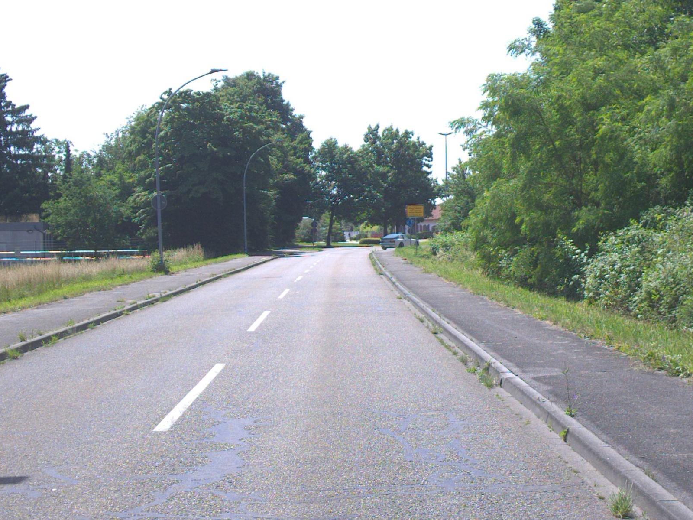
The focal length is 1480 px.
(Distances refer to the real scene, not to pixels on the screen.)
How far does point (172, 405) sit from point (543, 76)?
2442cm

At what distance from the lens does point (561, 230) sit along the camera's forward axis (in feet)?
121

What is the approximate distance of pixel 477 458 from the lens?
1007cm

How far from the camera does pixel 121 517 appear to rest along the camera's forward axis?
8.02 m

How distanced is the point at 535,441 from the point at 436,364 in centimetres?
664

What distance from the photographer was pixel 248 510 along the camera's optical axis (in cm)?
815

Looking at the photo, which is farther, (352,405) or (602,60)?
(602,60)

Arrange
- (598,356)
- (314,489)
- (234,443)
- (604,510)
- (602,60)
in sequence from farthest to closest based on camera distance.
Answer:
(602,60) → (598,356) → (234,443) → (314,489) → (604,510)

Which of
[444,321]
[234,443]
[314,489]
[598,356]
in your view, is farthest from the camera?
[444,321]

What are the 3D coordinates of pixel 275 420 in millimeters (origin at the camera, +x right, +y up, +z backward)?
(-575, -1298, -12092)

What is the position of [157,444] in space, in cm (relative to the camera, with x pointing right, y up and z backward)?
(-136, -132, -1067)

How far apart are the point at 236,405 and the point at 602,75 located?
25.0 metres

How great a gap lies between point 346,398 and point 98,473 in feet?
15.3

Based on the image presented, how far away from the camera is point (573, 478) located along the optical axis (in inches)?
364

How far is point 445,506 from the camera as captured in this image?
27.3ft

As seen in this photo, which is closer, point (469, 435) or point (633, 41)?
point (469, 435)

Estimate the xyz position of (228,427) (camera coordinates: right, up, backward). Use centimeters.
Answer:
(-93, -131, -1172)

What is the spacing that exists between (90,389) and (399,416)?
4.06 metres

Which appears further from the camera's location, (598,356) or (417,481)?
(598,356)

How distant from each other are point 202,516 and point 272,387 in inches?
262

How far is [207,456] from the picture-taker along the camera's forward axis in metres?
10.3

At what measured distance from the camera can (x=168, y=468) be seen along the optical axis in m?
9.60

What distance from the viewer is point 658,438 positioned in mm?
10256
